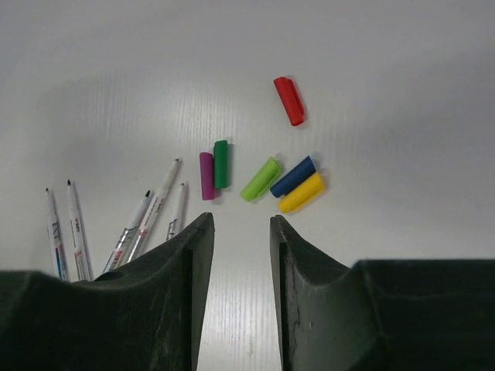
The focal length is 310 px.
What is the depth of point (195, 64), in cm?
28.9
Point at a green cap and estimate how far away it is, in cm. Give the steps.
Position in the image: (271, 171)
Edges: (246, 200), (277, 163)
Size in the image = sqrt((277 - 246)^2 + (200 - 163)^2) = 48 px
Actual size ≈ 4.0 cm
Distance = focal length * actual size / size in the image = 310 * 4.0 / 48 = 25.8 cm
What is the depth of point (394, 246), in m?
0.220
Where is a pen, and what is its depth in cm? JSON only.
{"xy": [128, 236], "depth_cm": 30.0}
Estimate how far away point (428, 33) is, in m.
0.220
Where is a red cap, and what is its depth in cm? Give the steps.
Position in the image: (286, 88)
Edges: (281, 76), (300, 122)
Size in the image = sqrt((300 - 281)^2 + (122 - 76)^2) = 50 px
Actual size ≈ 4.2 cm
Distance = focal length * actual size / size in the image = 310 * 4.2 / 50 = 26.0 cm
